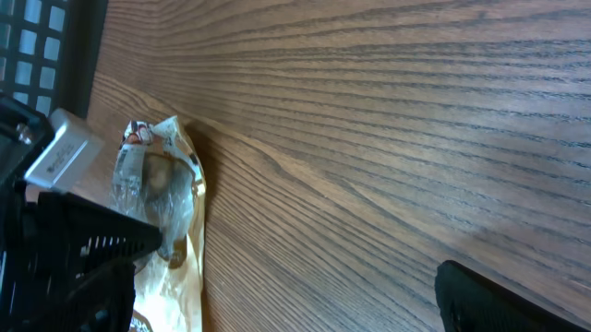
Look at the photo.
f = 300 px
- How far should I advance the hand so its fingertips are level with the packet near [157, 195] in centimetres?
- 14.6 cm
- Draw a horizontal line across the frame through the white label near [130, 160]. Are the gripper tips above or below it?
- below
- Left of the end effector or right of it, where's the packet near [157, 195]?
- left
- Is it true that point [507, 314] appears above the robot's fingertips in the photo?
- no
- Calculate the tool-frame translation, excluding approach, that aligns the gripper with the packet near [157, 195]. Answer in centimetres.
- 11.5 cm to the left and 5.7 cm down
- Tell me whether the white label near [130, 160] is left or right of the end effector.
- left
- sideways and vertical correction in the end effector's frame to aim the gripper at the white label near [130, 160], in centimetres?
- 14.3 cm to the left and 3.4 cm down
